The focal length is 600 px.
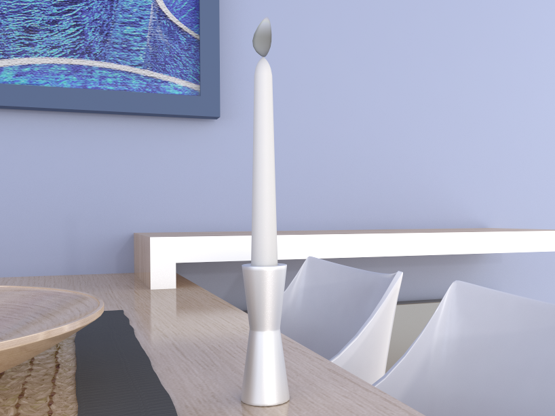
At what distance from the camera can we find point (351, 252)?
156 cm

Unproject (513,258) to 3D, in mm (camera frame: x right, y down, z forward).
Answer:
(908, 195, 2277)

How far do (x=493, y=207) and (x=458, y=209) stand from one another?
0.16m

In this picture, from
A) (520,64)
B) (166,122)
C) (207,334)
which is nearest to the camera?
(207,334)

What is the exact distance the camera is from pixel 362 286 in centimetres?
126

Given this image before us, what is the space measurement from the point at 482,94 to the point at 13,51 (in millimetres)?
1592

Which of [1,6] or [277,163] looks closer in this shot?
[1,6]

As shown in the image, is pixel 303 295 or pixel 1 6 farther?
pixel 1 6

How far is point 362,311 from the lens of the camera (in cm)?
123

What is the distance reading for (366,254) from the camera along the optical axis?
1.58 m

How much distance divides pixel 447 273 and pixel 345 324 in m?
1.02

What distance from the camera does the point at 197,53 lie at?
1.85m

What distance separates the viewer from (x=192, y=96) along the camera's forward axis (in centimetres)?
184

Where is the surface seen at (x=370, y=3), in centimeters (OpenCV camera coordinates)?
(32, -71, 210)

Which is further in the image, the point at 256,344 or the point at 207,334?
the point at 207,334

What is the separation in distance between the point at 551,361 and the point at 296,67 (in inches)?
58.0

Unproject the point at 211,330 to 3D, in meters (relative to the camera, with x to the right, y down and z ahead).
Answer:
(-0.10, 0.18, 0.89)

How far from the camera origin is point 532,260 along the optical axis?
7.56 feet

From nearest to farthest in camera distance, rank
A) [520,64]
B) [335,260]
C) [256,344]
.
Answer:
[256,344] < [335,260] < [520,64]

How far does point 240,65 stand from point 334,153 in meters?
0.43

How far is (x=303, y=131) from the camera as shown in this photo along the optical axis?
2.02 m

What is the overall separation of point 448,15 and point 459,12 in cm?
5

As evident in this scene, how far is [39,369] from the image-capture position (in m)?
0.66
